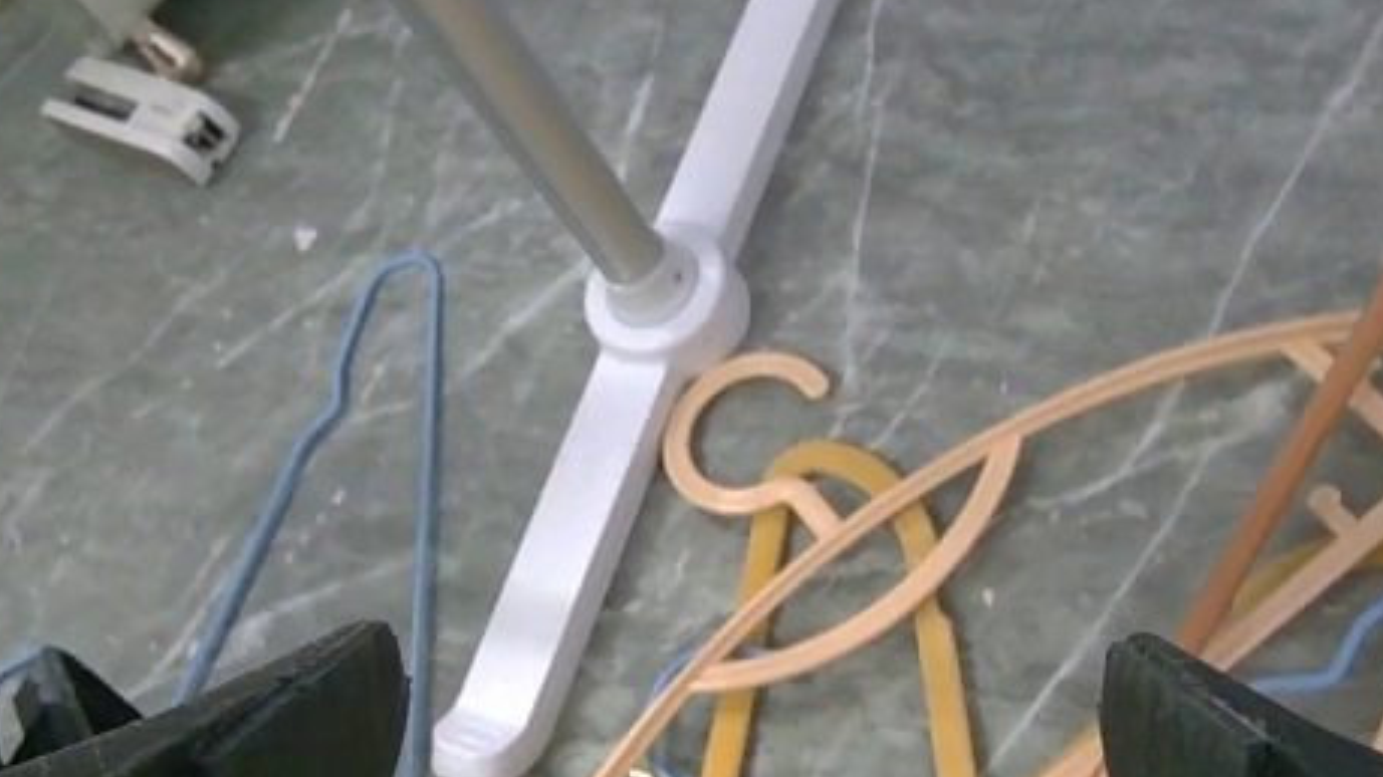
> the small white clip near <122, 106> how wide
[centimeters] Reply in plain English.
Roughly 3.7cm.
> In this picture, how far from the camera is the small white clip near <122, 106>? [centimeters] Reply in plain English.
Maybe 56.4cm.
